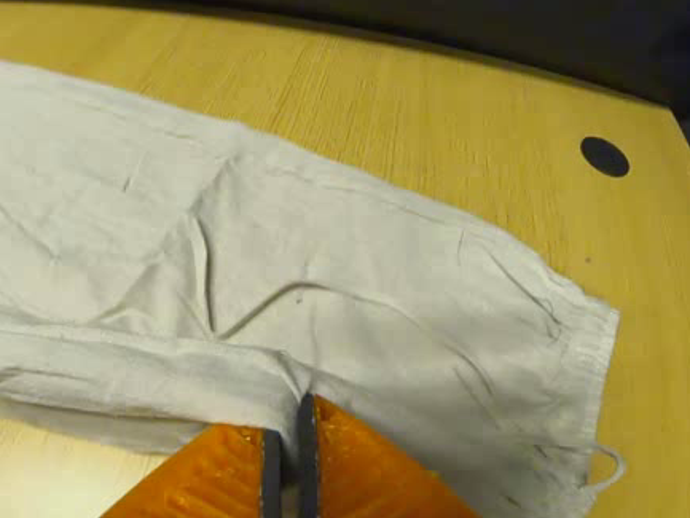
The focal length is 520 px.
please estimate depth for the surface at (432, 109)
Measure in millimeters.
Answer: 425 millimetres.
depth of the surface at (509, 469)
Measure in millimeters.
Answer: 247 millimetres.
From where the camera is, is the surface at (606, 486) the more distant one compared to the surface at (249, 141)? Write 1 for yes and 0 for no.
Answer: 0
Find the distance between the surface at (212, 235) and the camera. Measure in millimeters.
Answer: 308 millimetres.
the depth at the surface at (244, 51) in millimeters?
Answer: 432 millimetres.
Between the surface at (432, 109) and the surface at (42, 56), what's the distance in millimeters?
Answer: 374 millimetres.
